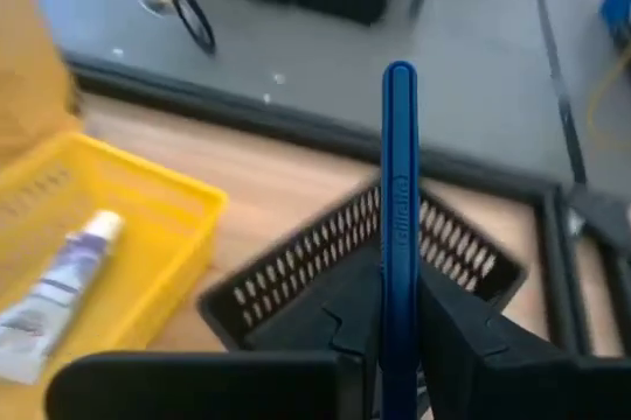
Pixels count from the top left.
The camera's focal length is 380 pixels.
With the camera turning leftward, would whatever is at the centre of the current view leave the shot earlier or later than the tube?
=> Earlier
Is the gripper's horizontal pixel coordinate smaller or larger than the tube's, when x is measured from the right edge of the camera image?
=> Smaller
